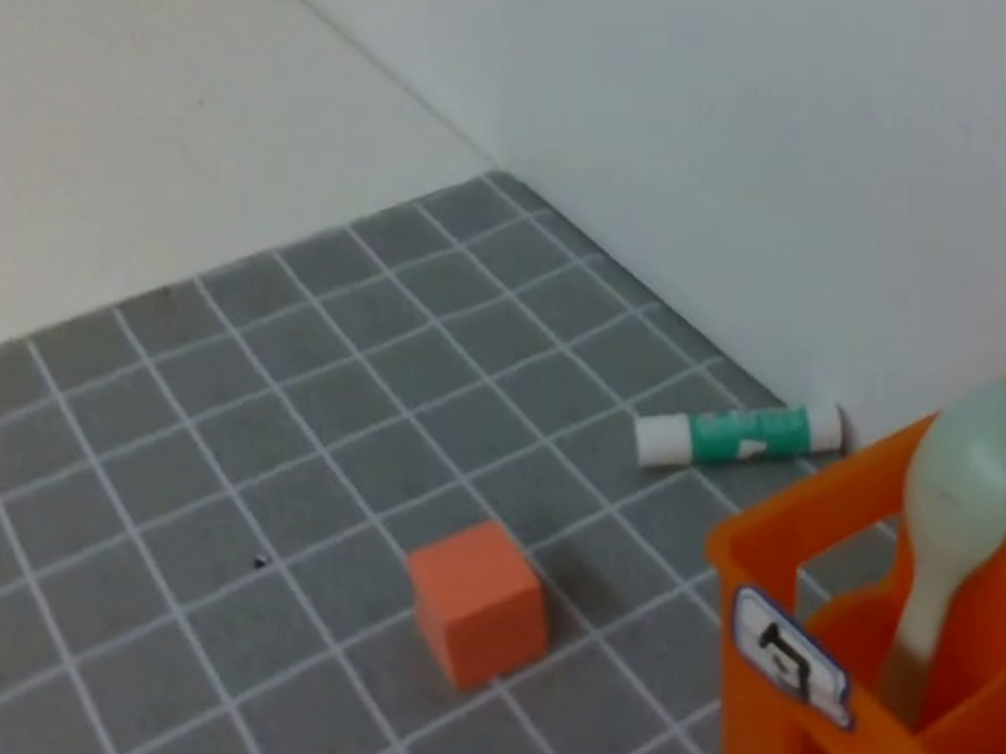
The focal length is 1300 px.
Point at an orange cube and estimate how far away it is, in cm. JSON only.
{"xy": [483, 619], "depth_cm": 44.2}
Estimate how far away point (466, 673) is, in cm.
45.2
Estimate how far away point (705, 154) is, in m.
0.54
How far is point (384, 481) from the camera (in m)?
0.53
